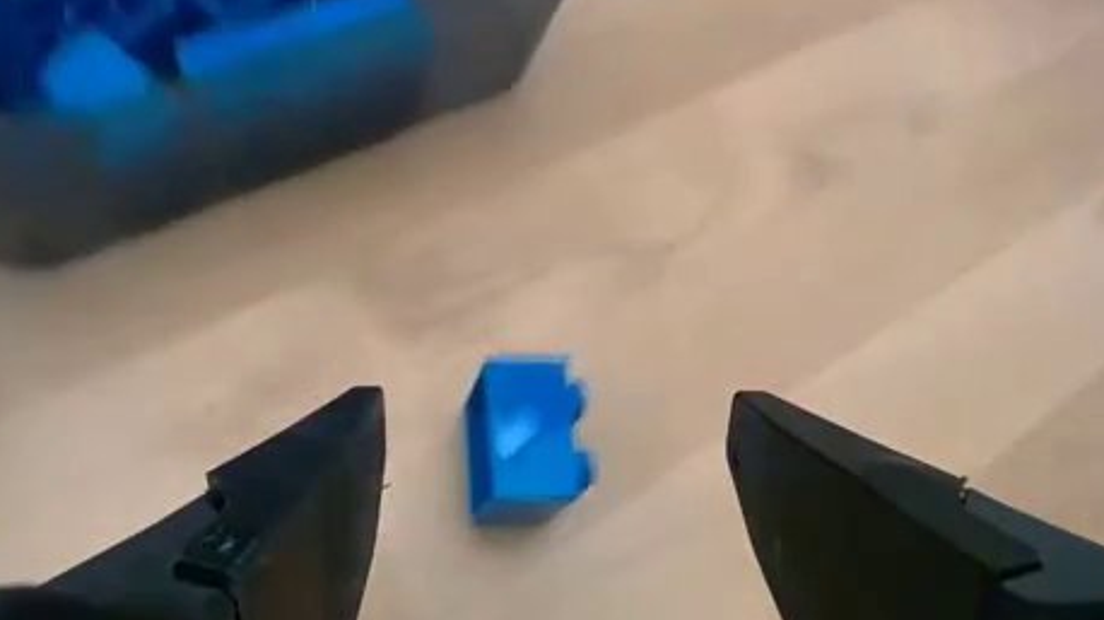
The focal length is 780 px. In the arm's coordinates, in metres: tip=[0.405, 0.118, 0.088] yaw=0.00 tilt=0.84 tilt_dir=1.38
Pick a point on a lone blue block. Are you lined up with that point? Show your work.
Lone blue block: at (524, 437)
Going straight down, the gripper lands at: (444, 547)
Offset right in the picture ≈ 0.013 m
Offset up in the picture ≈ 0.019 m
Picture right, in the arm's axes = (cos(yaw), sin(yaw)) = (cos(0.00), sin(0.00)) = (1.000, 0.000)
Picture up, in the arm's axes = (-sin(yaw), cos(yaw)) = (0.000, 1.000)
Move = offset right × picture right + offset up × picture up = 0.013 × (1.000, 0.000) + 0.019 × (0.000, 1.000) = (0.013, 0.019) m
New position = tip + move = (0.405, 0.118) + (0.013, 0.019) = (0.418, 0.137) m
Distance to move = √(0.013² + 0.019²) = 0.023 m
Lined up (within 0.02 m)? 0.023 ≥ 0.02, so no
